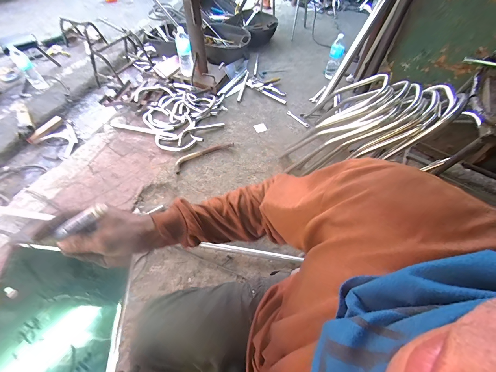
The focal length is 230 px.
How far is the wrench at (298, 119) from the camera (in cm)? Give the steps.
Edges: (287, 111), (309, 126)
True span parallel to the image plane ≈ 15.9 cm
Span in pixels = √((309 - 287)² + (126 - 111)²) = 27 px
Depth = focal length × true span / span in pixels = 230 × 15.9 / 27 = 135.4 cm
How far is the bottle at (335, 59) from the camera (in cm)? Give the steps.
Edges: (342, 33), (329, 79)
True span parallel to the image plane ≈ 31.9 cm
Span in pixels = √((342 - 329)² + (79 - 33)²) = 48 px
Depth = focal length × true span / span in pixels = 230 × 31.9 / 48 = 152.9 cm
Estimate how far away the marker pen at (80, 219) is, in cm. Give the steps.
Edges: (54, 238), (107, 206)
True span parallel to the image plane ≈ 8.0 cm
Span in pixels = √((107 - 54)² + (238 - 206)²) = 62 px
Depth = focal length × true span / span in pixels = 230 × 8.0 / 62 = 29.7 cm
